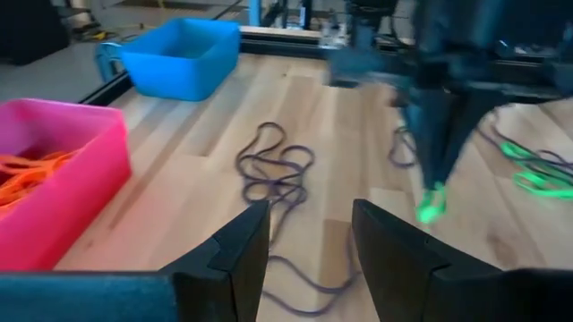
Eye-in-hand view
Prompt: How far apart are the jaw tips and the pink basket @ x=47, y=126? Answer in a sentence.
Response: The gap from the gripper tips to the pink basket @ x=47, y=126 is around 327 millimetres.

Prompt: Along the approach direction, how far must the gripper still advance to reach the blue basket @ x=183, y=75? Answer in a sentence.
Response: To be level with the blue basket @ x=183, y=75, the gripper must still advance 313 millimetres.

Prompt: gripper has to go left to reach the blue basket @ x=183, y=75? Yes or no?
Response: Yes.

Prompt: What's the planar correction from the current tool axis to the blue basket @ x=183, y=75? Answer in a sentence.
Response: The alignment correction needed for the blue basket @ x=183, y=75 in the gripper frame is 153 millimetres left and 34 millimetres up.

